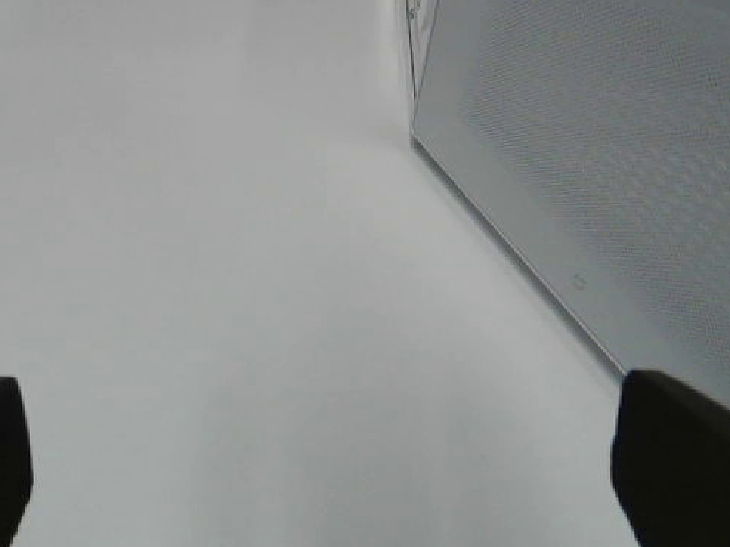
Which of these is closer to the viewer: point (14,457) or point (101,407)?
=> Point (14,457) is in front.
need distance point (160,213) to point (14,457)
=> Close to 32.1 centimetres.
How far does point (194,318) lie from the point of view of this shot?
=> 37.8 centimetres, roughly.
I need to know which of point (65,144) and point (619,484) is farther from the camera.
=> Farther: point (65,144)
Point (194,318) from point (65,144), distance?
=> They're about 16.3 centimetres apart.
How far is point (101,407) located from point (708,147)?
=> Approximately 28.5 centimetres.
